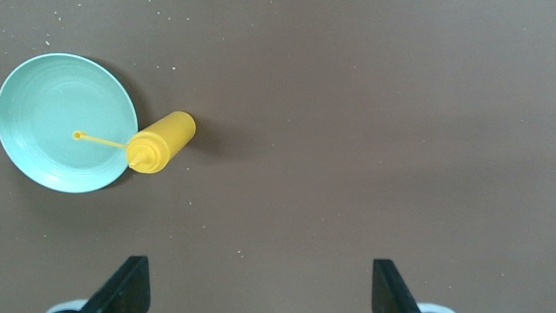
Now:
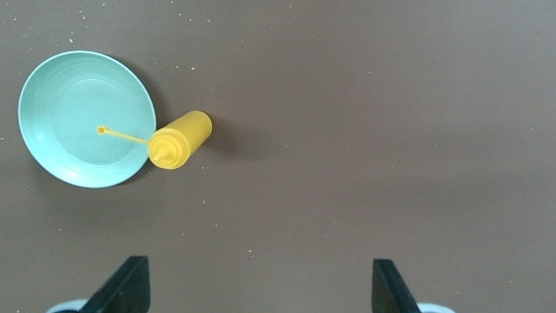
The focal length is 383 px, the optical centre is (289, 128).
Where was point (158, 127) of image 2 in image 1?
[139, 130]
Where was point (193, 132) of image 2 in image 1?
[174, 135]
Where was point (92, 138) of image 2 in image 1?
[73, 142]
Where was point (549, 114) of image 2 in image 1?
[538, 104]
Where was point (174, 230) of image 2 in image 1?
[162, 233]
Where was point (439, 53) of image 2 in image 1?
[424, 46]
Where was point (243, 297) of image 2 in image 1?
[233, 298]
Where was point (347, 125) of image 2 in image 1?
[333, 122]
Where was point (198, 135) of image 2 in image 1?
[180, 137]
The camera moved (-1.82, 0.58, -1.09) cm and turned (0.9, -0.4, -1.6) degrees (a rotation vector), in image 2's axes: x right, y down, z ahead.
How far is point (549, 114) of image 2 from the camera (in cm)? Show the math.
In image 1: (538, 104)
Lens distortion: small
With the camera's turn undone = (538, 104) rotated by (-0.9, 0.4, 1.6) degrees = (542, 117)
Parallax in x = 542 - 549 = -7 px, too small to triangulate
Depth by eye ≈ 55.4 cm
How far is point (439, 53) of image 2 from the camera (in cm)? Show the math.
In image 1: (424, 46)
Lens distortion: small
With the camera's turn undone = (424, 46) rotated by (-0.9, 0.4, 1.6) degrees = (429, 56)
Parallax in x = 429 - 439 = -10 px
Pixels from centre = 429 - 289 = 140 px
Depth = (focal length × move right - pixels from centre × move ahead) / parallax = (383 × (-1.82) - 140 × (-1.09)) / (-10) = (-697.06 - (-152.6)) / (-10) = -544.46 / (-10) = 54.4 cm
